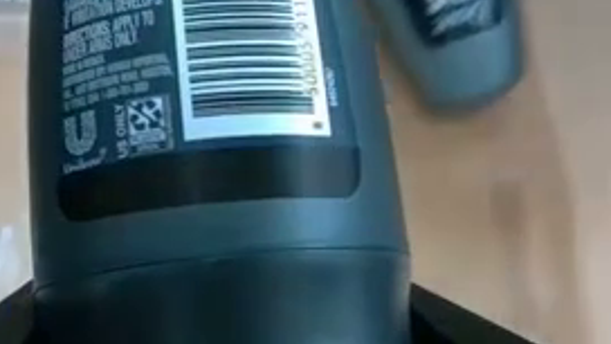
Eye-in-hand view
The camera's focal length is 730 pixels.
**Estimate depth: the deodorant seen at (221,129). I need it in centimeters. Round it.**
About 8cm.

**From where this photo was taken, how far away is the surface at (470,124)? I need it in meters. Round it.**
About 0.24m.

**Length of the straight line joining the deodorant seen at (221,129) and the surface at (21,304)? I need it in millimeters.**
About 37mm.

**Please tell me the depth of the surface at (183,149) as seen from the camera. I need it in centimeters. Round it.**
About 7cm.

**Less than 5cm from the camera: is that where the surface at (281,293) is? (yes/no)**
No.

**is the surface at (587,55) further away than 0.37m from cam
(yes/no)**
No.

